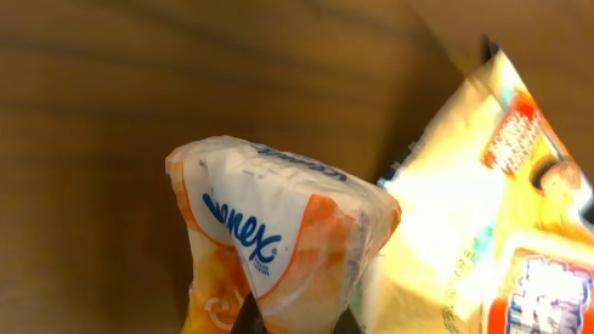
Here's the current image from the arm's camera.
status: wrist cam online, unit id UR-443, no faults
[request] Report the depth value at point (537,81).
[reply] 25.7 centimetres
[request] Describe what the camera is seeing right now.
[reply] A white and orange packet with blue lettering sits close to the dark gripper tips, with a colourful yellow, red and blue packet beside it on a brown wood-like surface.
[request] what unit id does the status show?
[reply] The unit id is UR-443.
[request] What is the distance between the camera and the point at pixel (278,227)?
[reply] 7.9 centimetres
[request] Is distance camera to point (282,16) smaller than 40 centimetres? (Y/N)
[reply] Y
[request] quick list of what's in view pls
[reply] two printed packets, brown surface, gripper tips
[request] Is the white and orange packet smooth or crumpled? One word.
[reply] Crumpled
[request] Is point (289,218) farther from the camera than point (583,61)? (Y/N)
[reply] N
